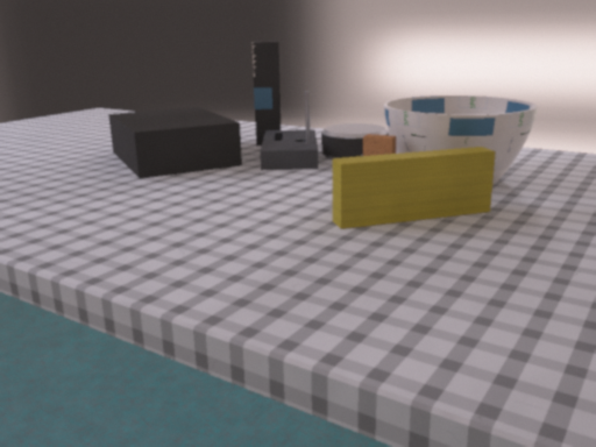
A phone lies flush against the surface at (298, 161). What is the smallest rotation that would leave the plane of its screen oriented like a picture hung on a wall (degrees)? about 0°
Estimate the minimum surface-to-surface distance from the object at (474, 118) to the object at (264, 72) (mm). about 198 mm
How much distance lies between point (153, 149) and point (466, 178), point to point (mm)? about 348 mm
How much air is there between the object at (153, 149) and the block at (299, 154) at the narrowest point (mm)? about 24 mm
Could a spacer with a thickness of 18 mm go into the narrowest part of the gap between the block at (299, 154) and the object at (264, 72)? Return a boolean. false
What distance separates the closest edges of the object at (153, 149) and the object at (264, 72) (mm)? about 61 mm
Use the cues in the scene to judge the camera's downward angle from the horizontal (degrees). about 19°
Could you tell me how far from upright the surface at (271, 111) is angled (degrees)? about 0°
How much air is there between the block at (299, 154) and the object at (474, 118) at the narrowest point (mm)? about 87 mm
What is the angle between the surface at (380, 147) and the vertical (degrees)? about 0°
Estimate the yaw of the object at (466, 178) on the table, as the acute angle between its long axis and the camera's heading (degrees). about 75°
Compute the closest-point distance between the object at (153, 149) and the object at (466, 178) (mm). about 238 mm
